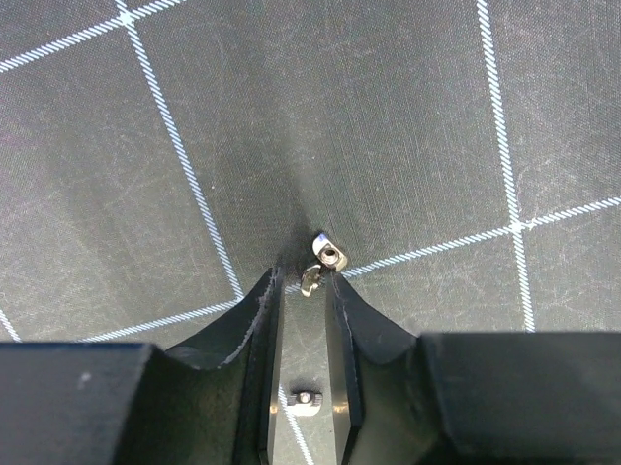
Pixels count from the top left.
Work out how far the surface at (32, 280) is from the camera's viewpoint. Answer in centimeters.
16.1 cm

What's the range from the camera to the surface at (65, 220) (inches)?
5.9 in

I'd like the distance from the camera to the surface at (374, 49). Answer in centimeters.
12.5 cm

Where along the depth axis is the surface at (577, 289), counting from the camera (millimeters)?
149 mm

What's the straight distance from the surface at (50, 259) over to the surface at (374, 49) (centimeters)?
14.8 cm

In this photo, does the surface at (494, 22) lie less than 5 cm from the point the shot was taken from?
no

